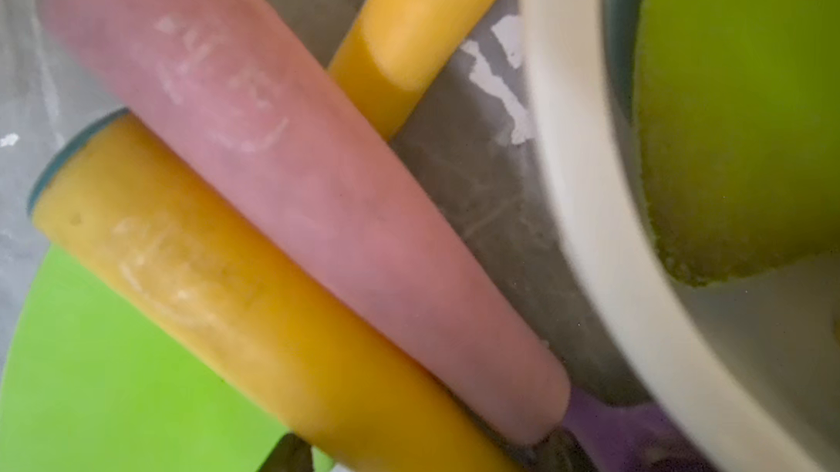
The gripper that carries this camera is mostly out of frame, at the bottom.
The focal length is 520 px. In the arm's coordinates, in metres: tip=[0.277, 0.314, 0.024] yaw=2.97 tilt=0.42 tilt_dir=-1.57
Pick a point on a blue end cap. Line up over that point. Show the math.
Blue end cap: at (73, 159)
Going straight down, the gripper lands at: (413, 458)
Error right in the picture ≈ -0.046 m
Error up in the picture ≈ 0.052 m
Picture right, in the arm's axes = (cos(yaw), sin(yaw)) = (cos(2.97), sin(2.97)) = (-0.985, 0.171)
Picture up, in the arm's axes = (-sin(yaw), cos(yaw)) = (-0.171, -0.985)
Move = error right · picture right + error up · picture up = -0.046 · (-0.985, 0.171) + 0.052 · (-0.171, -0.985) = (0.036, -0.059) m
Target = tip + move = (0.277, 0.314) + (0.036, -0.059) = (0.313, 0.255) m
Distance to move = √(0.036² + (-0.059)²) = 0.069 m
Lined up before the move (within 0.02 m)? 0.069 ≥ 0.02, so no
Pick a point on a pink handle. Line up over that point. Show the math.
Pink handle: at (286, 145)
Going straight down, the gripper lands at: (413, 458)
Error right in the picture ≈ -0.015 m
Error up in the picture ≈ 0.054 m
Picture right, in the arm's axes = (cos(yaw), sin(yaw)) = (cos(2.97), sin(2.97)) = (-0.985, 0.171)
Picture up, in the arm's axes = (-sin(yaw), cos(yaw)) = (-0.171, -0.985)
Move = error right · picture right + error up · picture up = -0.015 · (-0.985, 0.171) + 0.054 · (-0.171, -0.985) = (0.006, -0.056) m
Target = tip + move = (0.277, 0.314) + (0.006, -0.056) = (0.283, 0.258) m
Distance to move = √(0.006² + (-0.056)²) = 0.056 m
Lined up before the move (within 0.02 m)? 0.056 ≥ 0.02, so no
